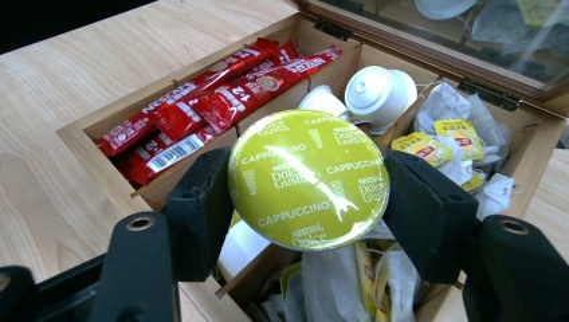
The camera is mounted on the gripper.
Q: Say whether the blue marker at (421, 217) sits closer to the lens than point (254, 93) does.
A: I don't see a blue marker.
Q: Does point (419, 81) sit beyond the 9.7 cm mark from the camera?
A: Yes.
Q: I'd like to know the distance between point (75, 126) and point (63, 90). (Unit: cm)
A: Somewhere around 18.8 cm.
